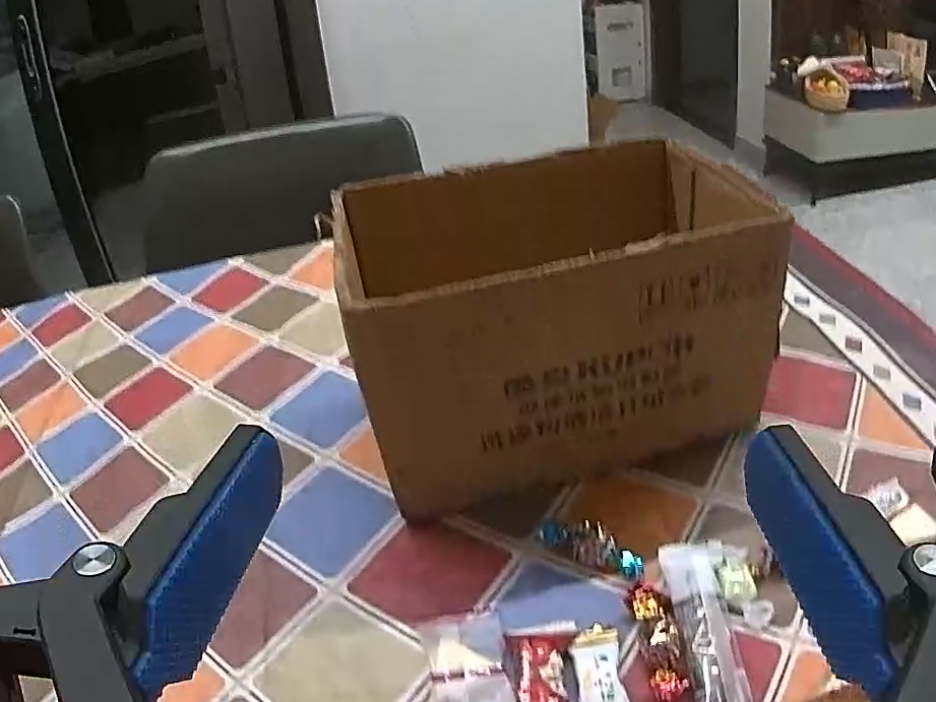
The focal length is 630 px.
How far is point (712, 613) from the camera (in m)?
0.250
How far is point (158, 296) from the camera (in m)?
0.590
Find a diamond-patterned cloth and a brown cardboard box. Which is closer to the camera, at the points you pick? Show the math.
Diamond-patterned cloth: at (127, 410), depth ≈ 42.9 cm
Brown cardboard box: at (568, 314), depth ≈ 28.7 cm
Comparison: 28.7 < 42.9
Answer: brown cardboard box
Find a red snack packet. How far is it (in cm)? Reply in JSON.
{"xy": [540, 653], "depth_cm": 24.1}
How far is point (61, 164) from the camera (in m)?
1.278
